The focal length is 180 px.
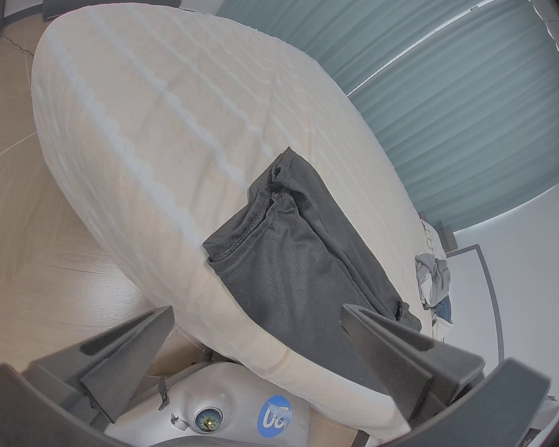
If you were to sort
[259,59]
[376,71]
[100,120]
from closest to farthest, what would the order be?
[100,120] → [259,59] → [376,71]

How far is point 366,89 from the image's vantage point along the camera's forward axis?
1216mm

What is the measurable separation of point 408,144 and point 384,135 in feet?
0.738

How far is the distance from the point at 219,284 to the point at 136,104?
0.193m

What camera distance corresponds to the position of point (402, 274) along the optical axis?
0.500m

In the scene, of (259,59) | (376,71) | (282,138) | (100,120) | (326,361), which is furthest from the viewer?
(376,71)

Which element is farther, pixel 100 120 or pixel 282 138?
pixel 282 138

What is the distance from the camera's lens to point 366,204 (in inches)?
16.84

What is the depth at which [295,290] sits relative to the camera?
182mm

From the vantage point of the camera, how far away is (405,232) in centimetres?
69.0

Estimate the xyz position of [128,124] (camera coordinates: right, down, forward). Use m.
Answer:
(-0.134, -0.091, 0.118)

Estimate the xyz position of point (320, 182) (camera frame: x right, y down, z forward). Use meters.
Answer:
(0.064, -0.063, 0.277)

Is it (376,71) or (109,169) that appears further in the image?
(376,71)

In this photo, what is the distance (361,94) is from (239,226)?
1.689 m

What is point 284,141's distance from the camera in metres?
0.273

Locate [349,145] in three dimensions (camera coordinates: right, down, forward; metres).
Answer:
(0.214, -0.232, 0.513)

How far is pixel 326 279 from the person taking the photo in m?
0.217

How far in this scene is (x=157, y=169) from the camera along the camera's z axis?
5.14 inches

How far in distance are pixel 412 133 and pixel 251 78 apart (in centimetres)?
157.2

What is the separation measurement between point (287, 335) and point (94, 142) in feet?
0.837

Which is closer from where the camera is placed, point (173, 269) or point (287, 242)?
point (173, 269)

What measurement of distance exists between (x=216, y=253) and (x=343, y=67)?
176.6cm

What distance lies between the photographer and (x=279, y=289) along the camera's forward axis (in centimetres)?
17.0
